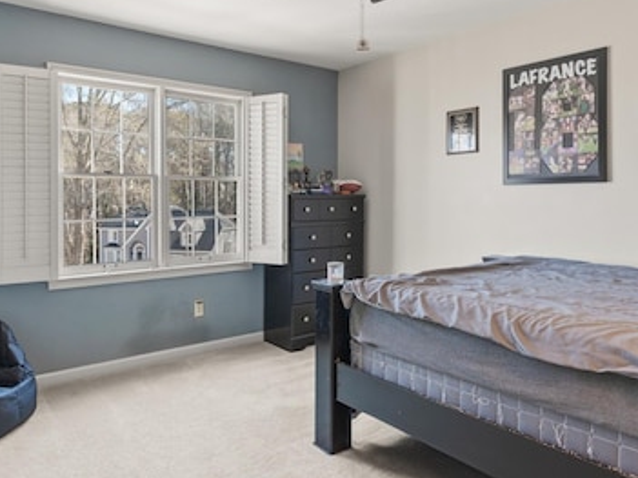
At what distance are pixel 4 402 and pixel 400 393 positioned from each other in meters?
1.98

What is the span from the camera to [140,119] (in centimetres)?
369

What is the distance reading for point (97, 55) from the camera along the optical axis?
3392mm

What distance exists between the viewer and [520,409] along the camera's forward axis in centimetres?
189

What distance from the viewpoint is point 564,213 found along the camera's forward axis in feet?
11.5

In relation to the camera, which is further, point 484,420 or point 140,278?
point 140,278

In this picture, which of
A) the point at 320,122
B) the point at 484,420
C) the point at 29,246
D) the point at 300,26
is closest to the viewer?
the point at 484,420

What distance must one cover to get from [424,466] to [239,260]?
228cm

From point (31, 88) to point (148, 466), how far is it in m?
2.37

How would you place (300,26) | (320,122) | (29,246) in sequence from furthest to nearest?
(320,122) → (300,26) → (29,246)

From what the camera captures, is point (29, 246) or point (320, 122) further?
point (320, 122)

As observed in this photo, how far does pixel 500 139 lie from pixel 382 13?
1.22 m

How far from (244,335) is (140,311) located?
988 mm

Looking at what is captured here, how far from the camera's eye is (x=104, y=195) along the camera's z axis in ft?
11.6

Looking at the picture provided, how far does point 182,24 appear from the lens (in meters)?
3.51

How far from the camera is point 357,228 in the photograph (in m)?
4.68

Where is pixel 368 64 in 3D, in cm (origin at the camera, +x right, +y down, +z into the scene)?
(43, -161, 470)

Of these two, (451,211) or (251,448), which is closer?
(251,448)

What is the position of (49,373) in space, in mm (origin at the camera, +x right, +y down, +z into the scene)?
(-1799, 893, 3262)

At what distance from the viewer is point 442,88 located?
412cm

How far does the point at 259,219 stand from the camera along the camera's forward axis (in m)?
4.22

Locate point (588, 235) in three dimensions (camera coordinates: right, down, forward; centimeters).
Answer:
(166, -3, 342)

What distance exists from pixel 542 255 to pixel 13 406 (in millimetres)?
3364
